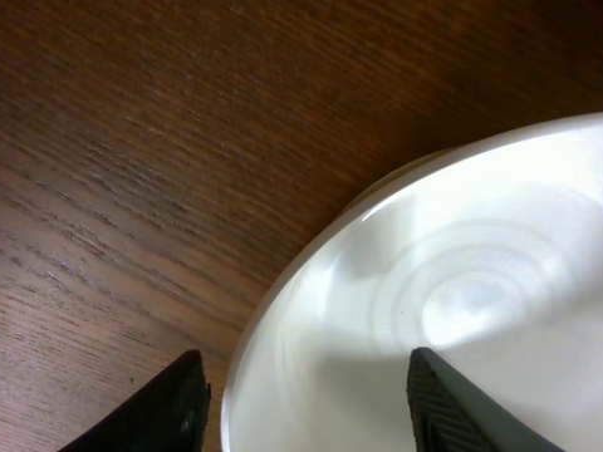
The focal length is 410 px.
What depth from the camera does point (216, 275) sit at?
0.119 m

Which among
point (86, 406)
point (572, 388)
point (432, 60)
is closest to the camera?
point (432, 60)

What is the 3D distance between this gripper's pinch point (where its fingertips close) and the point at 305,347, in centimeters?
2.0

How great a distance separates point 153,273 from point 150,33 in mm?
64

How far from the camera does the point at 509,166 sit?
9.5 centimetres

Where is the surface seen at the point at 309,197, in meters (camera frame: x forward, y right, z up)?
(0.109, 0.002, 0.007)

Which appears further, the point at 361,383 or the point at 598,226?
the point at 361,383

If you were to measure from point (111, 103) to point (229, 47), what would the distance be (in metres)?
0.034

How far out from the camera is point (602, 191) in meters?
0.096

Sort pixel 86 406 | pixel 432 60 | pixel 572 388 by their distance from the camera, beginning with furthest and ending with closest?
pixel 86 406 → pixel 572 388 → pixel 432 60

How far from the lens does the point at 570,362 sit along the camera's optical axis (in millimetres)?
116

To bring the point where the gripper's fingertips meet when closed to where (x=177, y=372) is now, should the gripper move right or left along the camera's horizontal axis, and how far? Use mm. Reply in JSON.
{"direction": "left", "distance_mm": 26}

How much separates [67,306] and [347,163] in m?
0.096

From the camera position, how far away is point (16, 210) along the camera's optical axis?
0.117 m

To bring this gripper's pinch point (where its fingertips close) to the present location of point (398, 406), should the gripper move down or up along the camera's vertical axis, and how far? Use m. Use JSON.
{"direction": "down", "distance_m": 0.023}

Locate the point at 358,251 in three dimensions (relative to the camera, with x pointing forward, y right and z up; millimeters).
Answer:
(107, 15, -7)

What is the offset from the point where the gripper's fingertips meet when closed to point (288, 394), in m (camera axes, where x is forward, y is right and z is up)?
(0.017, -0.005, -0.012)

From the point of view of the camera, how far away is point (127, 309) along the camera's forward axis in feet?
0.410

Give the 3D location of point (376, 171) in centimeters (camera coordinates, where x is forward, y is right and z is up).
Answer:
(10.5, 1.9, 1.4)

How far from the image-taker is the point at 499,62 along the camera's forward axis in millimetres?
94

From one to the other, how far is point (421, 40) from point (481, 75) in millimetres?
17

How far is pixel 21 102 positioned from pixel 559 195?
13.8cm

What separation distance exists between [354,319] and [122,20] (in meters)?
0.096

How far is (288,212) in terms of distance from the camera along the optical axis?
0.363ft

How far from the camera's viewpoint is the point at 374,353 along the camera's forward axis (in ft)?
0.394

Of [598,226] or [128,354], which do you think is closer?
[598,226]

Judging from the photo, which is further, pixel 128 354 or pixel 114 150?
pixel 128 354
